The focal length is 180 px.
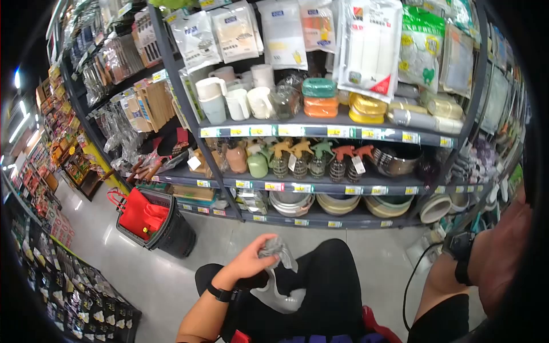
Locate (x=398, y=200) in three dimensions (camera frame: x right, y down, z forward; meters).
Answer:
(0.772, 0.215, 0.829)

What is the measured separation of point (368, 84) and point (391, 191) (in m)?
0.596

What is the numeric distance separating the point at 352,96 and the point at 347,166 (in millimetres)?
321

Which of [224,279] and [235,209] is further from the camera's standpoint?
[235,209]

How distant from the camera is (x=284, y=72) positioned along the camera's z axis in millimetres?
743

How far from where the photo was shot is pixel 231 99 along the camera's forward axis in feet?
2.006

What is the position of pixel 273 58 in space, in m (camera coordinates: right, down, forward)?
(0.016, -0.408, 0.586)

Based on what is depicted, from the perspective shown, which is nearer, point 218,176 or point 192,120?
point 192,120

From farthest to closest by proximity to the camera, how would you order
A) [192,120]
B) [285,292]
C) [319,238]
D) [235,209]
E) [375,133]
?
[235,209], [319,238], [285,292], [192,120], [375,133]

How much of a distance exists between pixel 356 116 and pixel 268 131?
0.324 metres

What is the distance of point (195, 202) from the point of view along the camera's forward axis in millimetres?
1293

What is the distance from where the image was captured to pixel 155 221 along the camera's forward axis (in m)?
0.962

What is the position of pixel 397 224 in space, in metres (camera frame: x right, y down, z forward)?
(0.913, 0.432, 0.959)

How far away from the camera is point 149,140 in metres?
1.265

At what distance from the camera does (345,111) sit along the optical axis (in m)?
0.610

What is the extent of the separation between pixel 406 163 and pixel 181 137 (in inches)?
56.64

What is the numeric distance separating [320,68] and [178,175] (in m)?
1.050

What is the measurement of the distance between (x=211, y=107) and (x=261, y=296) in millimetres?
1221

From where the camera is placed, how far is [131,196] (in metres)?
0.954

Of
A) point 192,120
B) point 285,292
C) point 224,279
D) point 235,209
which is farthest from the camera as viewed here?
point 235,209

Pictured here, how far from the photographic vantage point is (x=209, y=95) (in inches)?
23.22

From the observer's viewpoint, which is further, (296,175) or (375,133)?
(296,175)

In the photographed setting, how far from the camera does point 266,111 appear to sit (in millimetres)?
605
